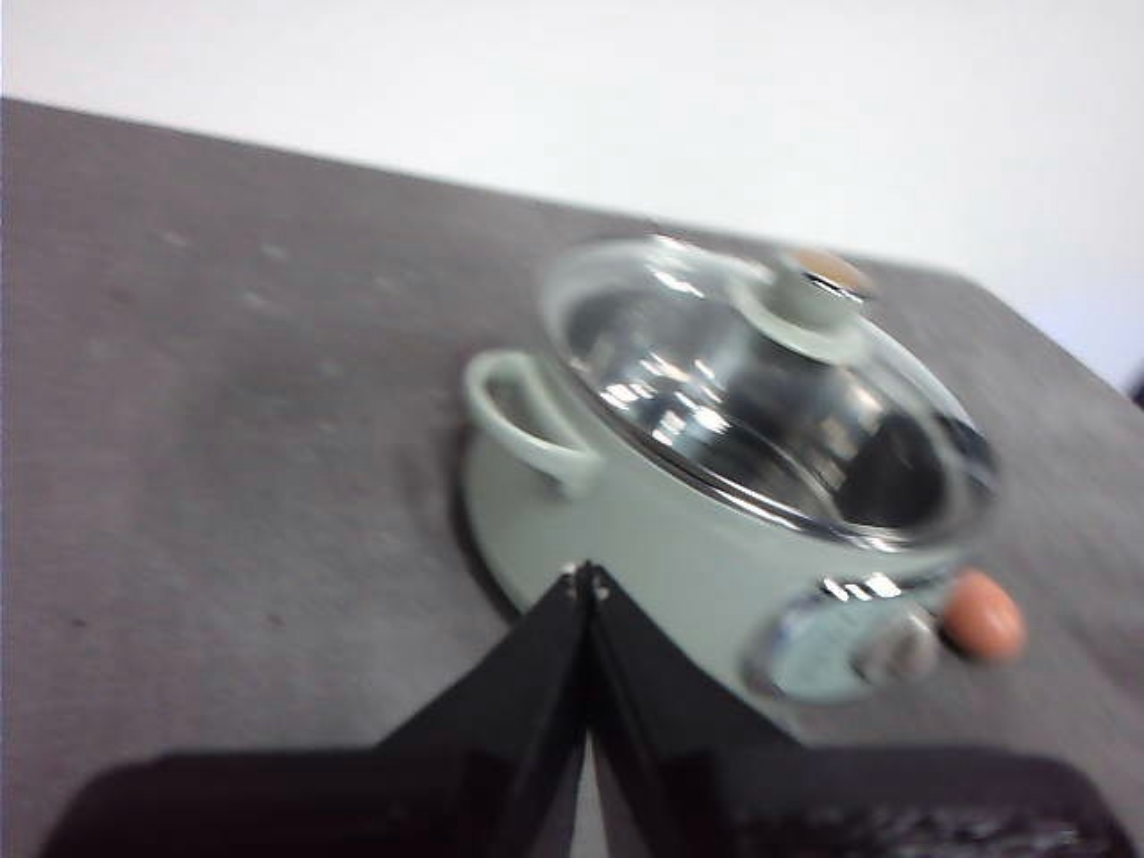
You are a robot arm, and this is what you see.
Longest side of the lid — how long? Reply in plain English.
That's around 240 millimeters.

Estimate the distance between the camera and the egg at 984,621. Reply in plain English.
That's 482 millimeters.

